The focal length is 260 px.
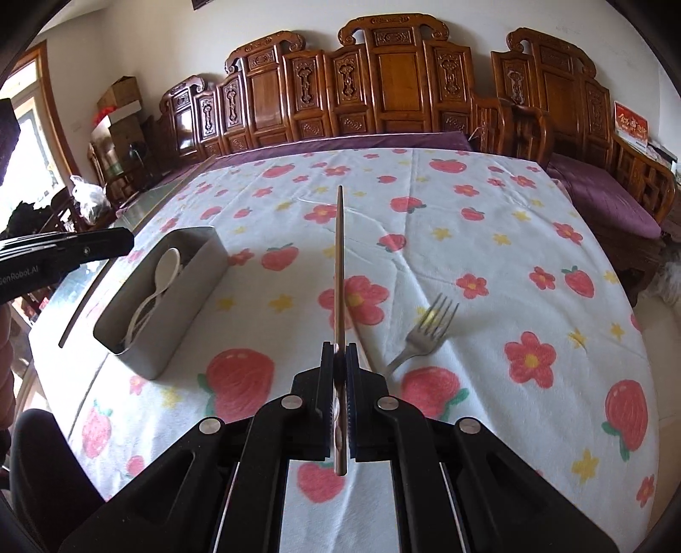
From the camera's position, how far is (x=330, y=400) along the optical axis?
83 millimetres

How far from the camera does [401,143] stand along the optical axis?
2.955 ft

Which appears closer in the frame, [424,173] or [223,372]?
[223,372]

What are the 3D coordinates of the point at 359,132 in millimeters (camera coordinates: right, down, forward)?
(98, -744, 1107)

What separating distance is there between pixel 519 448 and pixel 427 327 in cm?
13.4

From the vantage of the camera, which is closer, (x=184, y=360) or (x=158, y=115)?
(x=184, y=360)

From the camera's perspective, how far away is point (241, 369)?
0.730ft

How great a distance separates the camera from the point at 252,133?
4.095 feet

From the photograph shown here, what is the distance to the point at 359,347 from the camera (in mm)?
221

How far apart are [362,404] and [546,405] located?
0.180 meters

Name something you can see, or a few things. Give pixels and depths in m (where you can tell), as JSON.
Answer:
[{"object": "fork", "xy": [422, 336], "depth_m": 0.215}, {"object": "darker brown chopstick", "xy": [339, 264]}]

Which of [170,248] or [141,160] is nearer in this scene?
[170,248]

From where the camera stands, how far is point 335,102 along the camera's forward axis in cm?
103.9

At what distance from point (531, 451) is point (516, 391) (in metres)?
0.054

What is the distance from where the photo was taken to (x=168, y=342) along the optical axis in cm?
23.7

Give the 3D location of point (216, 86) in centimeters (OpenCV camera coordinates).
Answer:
(-75.4, -123.0, 112.0)

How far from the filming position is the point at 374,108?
1.010 meters

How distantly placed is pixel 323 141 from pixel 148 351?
1.146 meters
